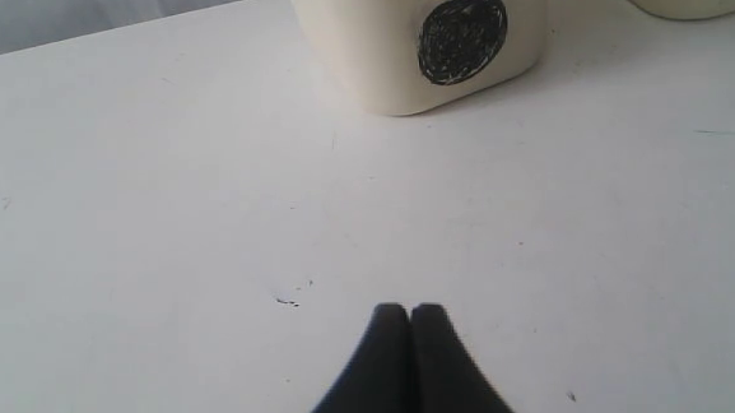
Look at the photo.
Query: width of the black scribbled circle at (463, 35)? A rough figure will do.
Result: Something like 7 centimeters.
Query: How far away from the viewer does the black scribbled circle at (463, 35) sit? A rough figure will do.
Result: I'd estimate 43 centimeters.
